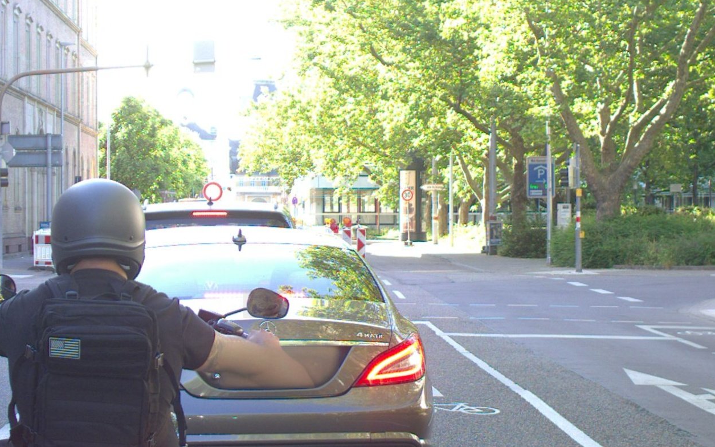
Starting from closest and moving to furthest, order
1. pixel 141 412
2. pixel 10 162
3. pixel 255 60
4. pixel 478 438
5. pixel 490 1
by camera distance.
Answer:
pixel 141 412
pixel 478 438
pixel 255 60
pixel 490 1
pixel 10 162

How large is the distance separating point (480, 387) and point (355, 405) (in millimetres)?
7989

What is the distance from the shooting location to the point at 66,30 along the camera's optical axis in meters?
78.1

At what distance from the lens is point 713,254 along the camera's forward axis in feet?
174

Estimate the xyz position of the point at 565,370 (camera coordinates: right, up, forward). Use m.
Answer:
(2.05, -1.44, 19.37)

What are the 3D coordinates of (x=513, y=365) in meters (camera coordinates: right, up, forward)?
(1.59, -1.43, 19.96)

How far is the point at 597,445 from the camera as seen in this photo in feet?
42.7

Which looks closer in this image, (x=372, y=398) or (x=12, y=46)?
(x=372, y=398)

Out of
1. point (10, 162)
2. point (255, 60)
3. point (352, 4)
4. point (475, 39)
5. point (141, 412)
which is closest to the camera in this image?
point (141, 412)

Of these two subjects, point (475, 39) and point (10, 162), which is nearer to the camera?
point (10, 162)

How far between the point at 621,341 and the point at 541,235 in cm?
4773

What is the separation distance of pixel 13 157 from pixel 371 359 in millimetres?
55274

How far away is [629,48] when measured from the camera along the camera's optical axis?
51712 mm

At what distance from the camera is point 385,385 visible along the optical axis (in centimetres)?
936

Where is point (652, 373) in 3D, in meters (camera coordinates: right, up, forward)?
(2.89, -1.46, 19.26)

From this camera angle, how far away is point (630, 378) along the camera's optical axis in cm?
1865

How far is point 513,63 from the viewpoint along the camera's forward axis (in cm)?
5926

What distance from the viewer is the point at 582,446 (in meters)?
13.0

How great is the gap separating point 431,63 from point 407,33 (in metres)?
7.32

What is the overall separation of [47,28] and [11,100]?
1066 cm

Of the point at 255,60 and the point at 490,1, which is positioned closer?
the point at 255,60

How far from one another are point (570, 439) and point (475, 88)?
57.0 m

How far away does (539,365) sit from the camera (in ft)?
65.7
